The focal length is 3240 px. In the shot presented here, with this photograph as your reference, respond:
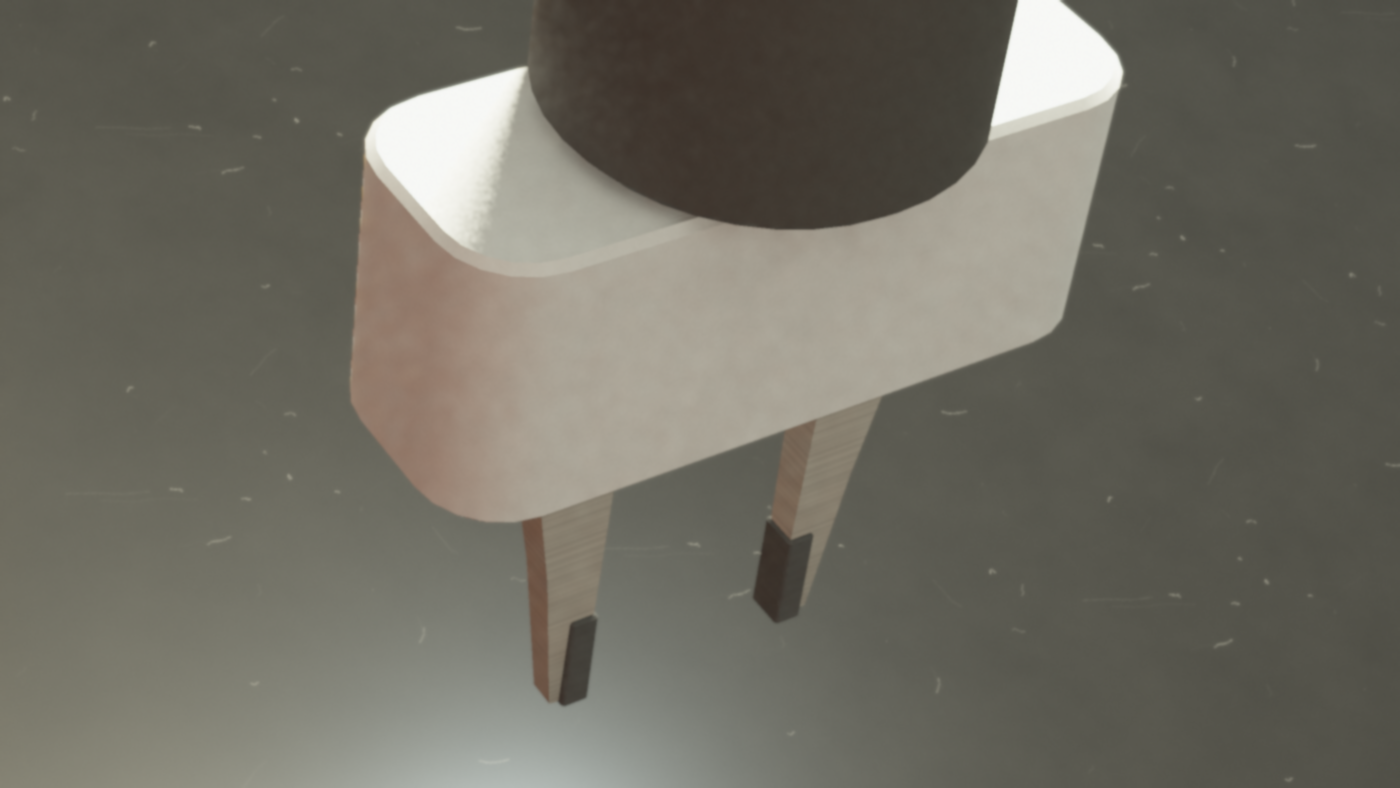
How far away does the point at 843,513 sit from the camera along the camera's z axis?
68.83 inches

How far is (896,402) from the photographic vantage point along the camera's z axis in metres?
1.816

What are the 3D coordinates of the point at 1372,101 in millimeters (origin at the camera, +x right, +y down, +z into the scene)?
(439, -191, 2116)

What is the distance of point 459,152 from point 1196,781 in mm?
1246

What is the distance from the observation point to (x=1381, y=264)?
6.575 ft

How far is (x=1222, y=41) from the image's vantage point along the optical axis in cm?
212.0

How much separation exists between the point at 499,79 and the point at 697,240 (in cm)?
4.5

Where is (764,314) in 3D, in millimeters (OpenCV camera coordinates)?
(10, -12, 509)

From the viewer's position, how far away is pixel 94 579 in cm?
159.4

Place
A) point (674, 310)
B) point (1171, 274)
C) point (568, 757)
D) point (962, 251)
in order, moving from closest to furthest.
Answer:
point (674, 310) < point (962, 251) < point (568, 757) < point (1171, 274)

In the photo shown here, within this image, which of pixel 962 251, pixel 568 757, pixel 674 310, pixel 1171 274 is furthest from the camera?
pixel 1171 274

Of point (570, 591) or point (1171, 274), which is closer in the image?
point (570, 591)

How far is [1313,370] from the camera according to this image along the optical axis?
192.1 centimetres

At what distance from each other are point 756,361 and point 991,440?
51.52 inches

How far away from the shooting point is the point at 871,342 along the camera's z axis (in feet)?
1.737

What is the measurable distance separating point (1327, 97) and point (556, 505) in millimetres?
1668

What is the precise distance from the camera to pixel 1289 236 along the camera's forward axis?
2.001 meters

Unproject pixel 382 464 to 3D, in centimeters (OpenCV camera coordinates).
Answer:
(-16.6, 3.7, 169.1)

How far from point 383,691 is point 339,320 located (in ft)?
0.822

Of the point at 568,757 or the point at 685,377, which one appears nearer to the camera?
the point at 685,377

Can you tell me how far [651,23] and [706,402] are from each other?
7.3 centimetres

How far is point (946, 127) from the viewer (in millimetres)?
484
